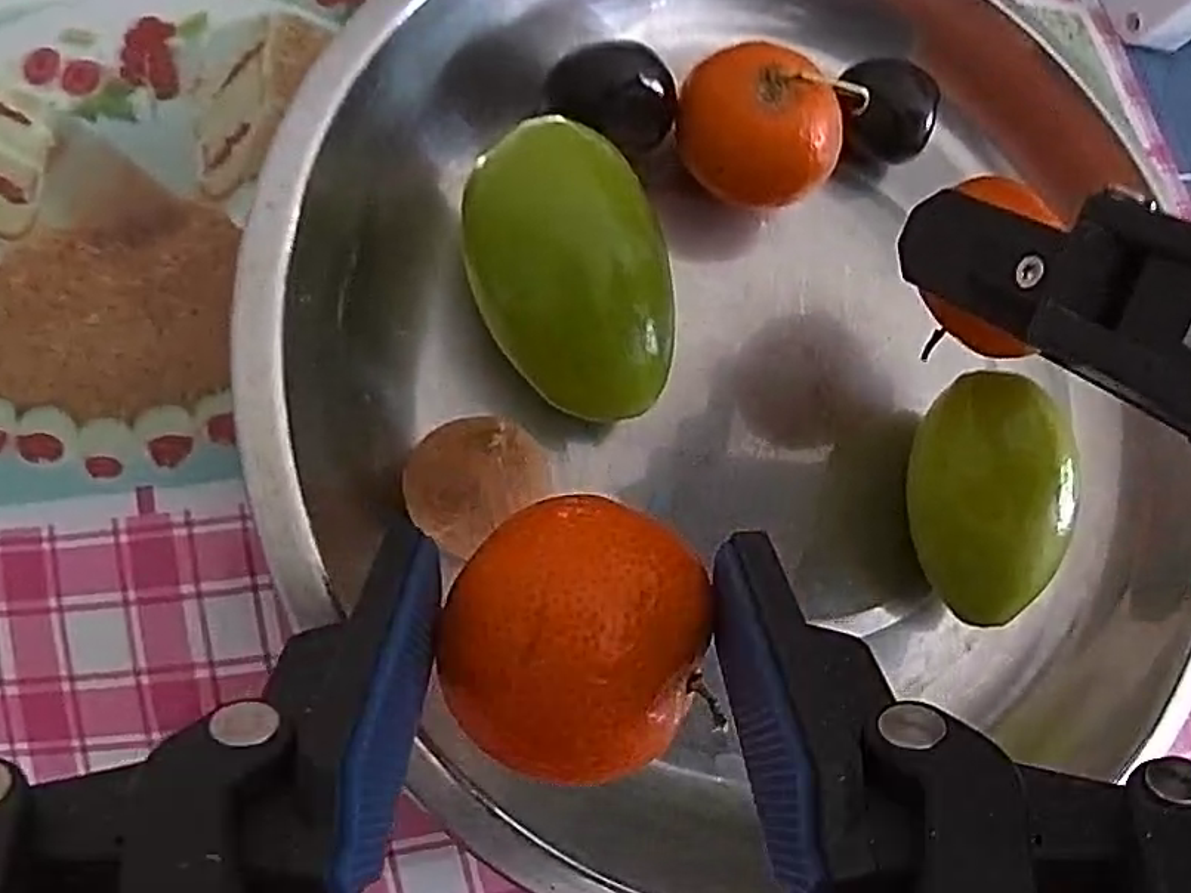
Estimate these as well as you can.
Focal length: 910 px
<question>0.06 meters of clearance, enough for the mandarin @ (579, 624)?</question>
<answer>yes</answer>
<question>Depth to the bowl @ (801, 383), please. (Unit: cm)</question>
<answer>19.2</answer>
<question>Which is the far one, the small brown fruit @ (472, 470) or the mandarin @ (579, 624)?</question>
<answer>small brown fruit</answer>
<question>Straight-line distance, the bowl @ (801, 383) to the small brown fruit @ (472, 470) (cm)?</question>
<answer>8.0</answer>
